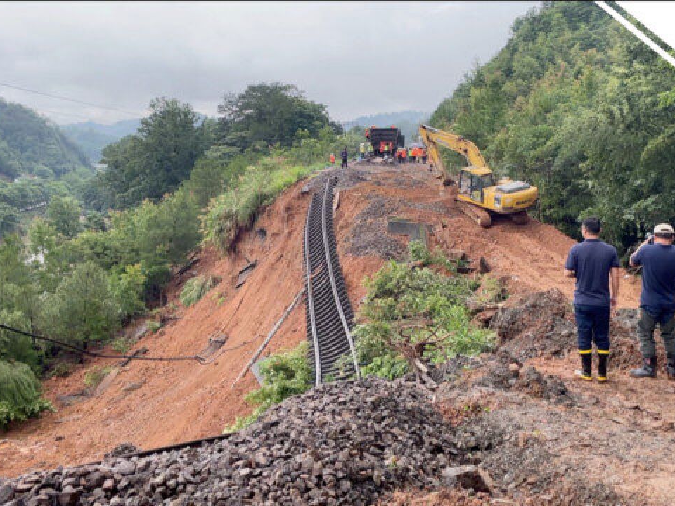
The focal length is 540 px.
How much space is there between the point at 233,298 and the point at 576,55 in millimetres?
29546

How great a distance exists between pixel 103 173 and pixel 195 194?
23.6 metres

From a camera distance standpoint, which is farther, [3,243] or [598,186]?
[3,243]

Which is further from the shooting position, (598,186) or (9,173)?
(9,173)

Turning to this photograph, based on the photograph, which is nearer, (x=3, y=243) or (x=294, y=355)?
(x=294, y=355)

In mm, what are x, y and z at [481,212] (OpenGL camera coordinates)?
(4510, 1267, -16612)

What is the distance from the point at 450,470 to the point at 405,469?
36cm

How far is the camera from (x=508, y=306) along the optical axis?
868cm

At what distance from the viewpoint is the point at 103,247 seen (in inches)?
1104

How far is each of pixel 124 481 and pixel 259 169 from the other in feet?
73.6

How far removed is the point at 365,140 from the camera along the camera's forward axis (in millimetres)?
32087

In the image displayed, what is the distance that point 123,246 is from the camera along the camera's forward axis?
88.6 feet

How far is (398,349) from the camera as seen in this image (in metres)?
8.05

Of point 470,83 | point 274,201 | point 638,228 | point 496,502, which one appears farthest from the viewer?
point 470,83

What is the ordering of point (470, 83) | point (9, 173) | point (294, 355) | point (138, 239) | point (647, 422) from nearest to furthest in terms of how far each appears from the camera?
point (647, 422), point (294, 355), point (138, 239), point (9, 173), point (470, 83)

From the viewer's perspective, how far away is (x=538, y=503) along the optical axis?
12.3 feet

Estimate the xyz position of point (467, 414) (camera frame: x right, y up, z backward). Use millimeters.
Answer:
(1267, -1567, -5153)

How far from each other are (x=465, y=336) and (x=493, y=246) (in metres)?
7.55

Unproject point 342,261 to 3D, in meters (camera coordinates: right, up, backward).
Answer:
(0.13, -0.21, -14.21)

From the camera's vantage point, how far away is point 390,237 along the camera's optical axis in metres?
14.3

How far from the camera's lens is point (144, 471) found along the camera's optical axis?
16.7ft

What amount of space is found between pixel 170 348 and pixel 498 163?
1519cm

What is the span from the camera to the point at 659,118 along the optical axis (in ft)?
42.6
